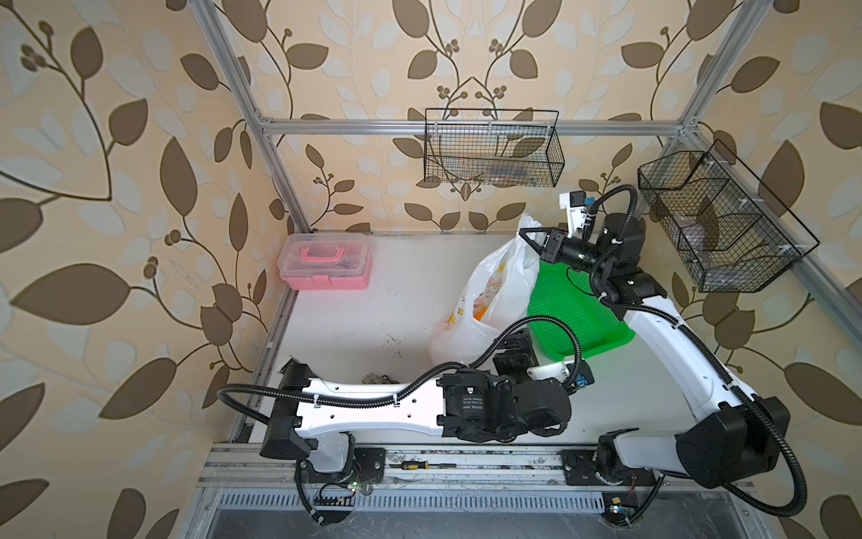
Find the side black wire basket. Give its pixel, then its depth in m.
(732, 233), 0.746 m
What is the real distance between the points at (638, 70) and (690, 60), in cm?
12.0
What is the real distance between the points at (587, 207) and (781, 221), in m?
0.416
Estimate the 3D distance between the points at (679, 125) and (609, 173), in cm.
21.3
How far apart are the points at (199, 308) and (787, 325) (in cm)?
124.4
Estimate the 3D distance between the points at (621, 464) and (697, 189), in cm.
70.1
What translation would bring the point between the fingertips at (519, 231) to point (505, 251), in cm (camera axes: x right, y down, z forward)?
-2.7, 4.2, 1.5
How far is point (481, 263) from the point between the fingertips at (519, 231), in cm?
10.8
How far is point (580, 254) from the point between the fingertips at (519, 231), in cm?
13.9
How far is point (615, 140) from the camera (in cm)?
99.3
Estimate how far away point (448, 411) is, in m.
0.413
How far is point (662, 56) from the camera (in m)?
0.819
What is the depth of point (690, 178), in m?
0.878
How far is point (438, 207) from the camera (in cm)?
118.5
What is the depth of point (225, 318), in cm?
82.5
